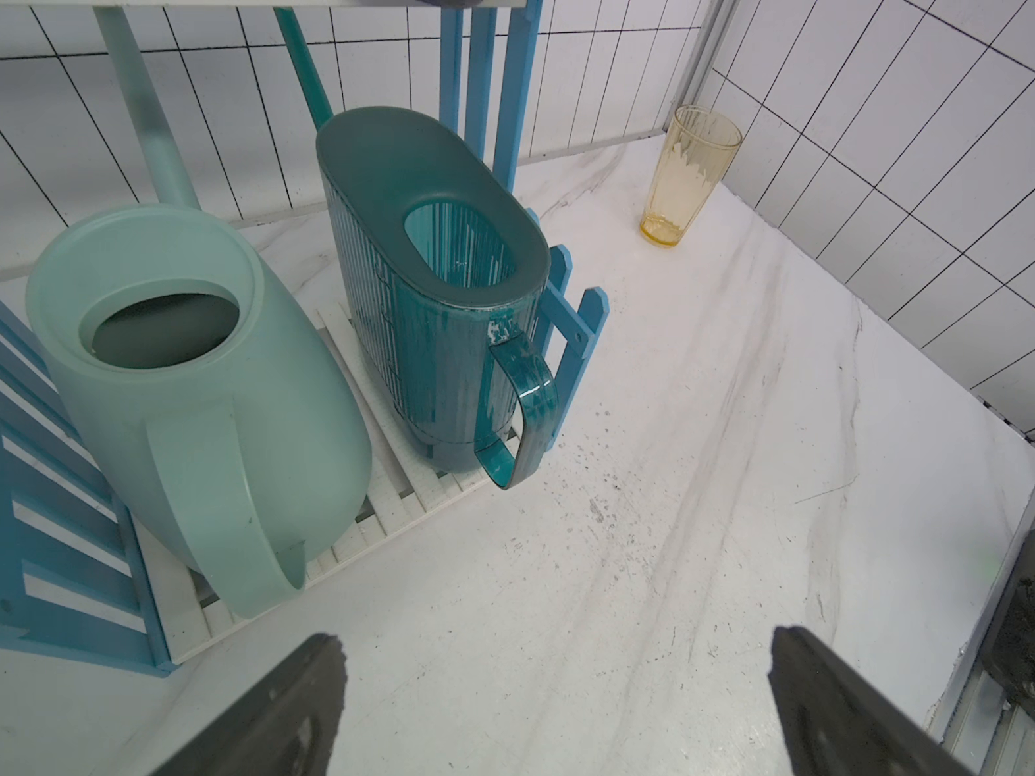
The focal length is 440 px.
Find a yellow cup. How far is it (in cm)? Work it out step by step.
Pixel: (689, 175)
Edge pixels: (655, 167), (714, 187)
Apparent size = √((714 − 655)² + (187 − 167)²) = 62 px
Physical size ≈ 7.0 cm
Distance = focal length × physical size ÷ apparent size = 440 × 7.0 ÷ 62 = 49.7 cm
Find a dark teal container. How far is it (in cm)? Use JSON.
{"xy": [434, 287], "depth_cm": 19.9}
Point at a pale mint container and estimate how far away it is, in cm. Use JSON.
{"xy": [195, 383], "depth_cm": 17.4}
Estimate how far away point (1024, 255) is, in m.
0.529
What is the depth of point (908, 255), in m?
0.610
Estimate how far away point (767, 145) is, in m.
0.672
